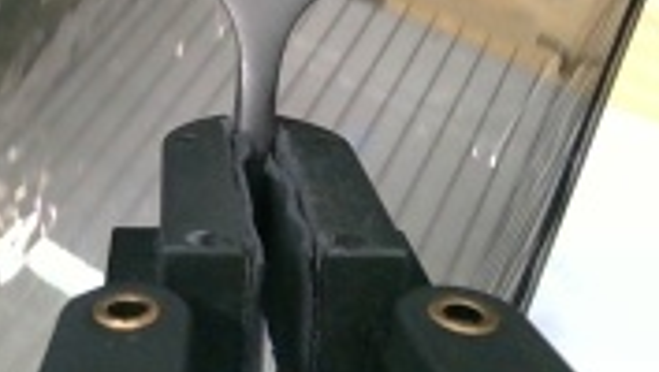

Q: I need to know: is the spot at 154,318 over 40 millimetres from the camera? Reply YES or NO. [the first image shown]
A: YES
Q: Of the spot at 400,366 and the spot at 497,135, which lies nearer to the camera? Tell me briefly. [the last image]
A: Should be the spot at 400,366.
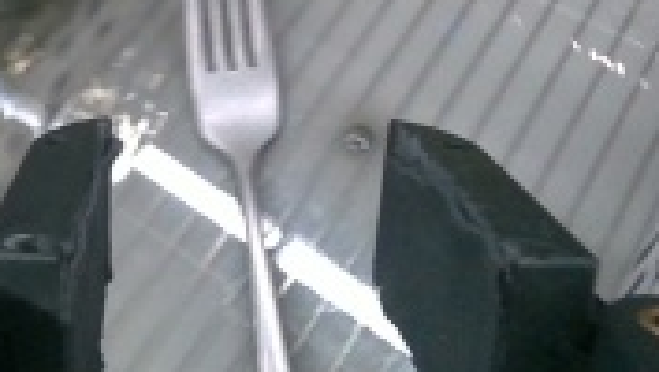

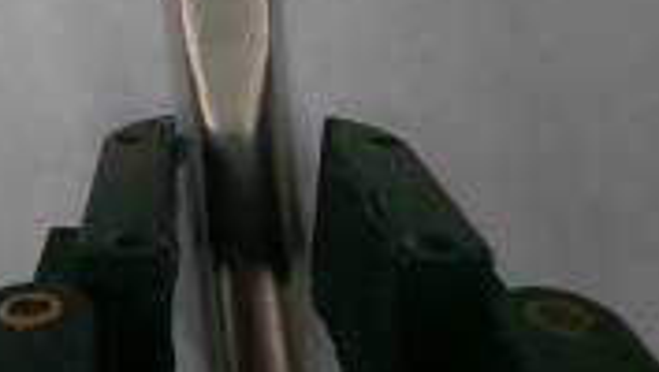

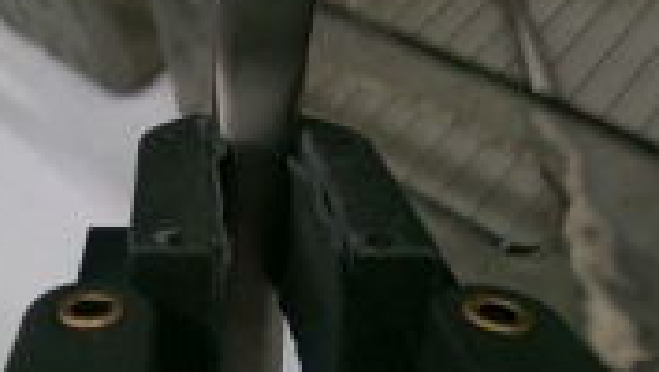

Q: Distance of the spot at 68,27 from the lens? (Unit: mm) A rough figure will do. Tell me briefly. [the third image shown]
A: It's about 103 millimetres away.
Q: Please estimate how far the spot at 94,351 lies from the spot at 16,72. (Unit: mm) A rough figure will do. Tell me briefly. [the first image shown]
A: 210 millimetres or so.
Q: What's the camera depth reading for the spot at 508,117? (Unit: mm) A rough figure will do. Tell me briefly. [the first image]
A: About 286 millimetres from the camera.
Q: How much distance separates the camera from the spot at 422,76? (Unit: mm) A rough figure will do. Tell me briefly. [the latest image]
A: Estimated at 160 millimetres.
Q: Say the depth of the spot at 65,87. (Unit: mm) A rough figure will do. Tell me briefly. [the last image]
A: Depth: 261 millimetres.
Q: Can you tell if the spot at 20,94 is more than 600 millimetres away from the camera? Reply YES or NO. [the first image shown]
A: NO
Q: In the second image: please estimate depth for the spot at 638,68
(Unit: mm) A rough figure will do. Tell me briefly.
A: Looks like 247 millimetres.
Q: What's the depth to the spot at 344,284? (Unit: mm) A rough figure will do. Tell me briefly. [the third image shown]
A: I'd estimate 86 millimetres.
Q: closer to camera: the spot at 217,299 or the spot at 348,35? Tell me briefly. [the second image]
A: I'd say the spot at 217,299.
